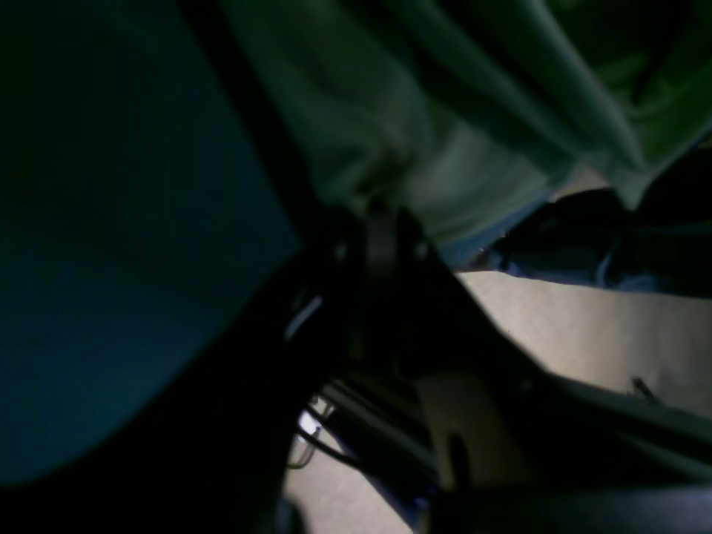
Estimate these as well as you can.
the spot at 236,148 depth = 4.1 in
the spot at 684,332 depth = 73.3 in
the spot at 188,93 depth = 3.8 in
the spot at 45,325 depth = 3.5 in
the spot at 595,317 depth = 57.2 in
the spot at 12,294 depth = 3.3 in
